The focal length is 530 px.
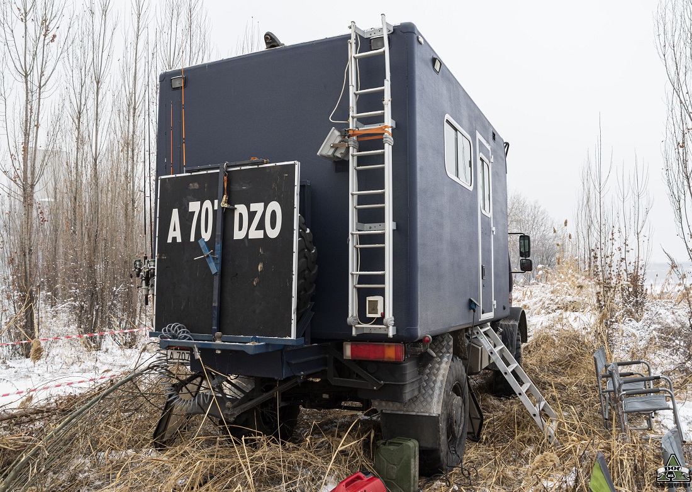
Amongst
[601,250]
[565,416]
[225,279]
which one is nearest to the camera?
[225,279]

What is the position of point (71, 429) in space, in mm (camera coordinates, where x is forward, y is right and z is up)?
(3547, -1840, -1229)

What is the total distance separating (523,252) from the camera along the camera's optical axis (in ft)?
23.7

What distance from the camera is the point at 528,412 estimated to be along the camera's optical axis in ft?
17.3

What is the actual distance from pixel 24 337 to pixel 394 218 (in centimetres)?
772

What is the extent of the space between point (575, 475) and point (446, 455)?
0.88 meters

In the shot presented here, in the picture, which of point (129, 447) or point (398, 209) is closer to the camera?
point (398, 209)

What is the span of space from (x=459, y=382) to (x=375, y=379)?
1010 millimetres

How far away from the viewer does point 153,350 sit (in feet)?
30.4

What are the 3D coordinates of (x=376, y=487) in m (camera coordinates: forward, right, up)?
(3.13, 0.18, -1.43)

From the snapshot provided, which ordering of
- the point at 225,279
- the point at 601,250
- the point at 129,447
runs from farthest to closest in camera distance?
the point at 601,250
the point at 129,447
the point at 225,279

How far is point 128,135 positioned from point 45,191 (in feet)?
13.4

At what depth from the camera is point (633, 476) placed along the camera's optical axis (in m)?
3.61

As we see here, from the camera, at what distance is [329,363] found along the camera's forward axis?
12.5 ft

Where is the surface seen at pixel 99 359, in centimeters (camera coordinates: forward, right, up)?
(858, -400, -184)

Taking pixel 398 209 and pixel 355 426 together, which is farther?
pixel 355 426

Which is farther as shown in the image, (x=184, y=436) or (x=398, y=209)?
(x=184, y=436)

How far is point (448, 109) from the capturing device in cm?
436

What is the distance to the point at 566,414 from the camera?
513 cm

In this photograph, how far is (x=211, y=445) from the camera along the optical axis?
426 cm

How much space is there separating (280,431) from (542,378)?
153 inches

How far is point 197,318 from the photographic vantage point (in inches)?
140

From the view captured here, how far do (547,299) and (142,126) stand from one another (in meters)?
9.76
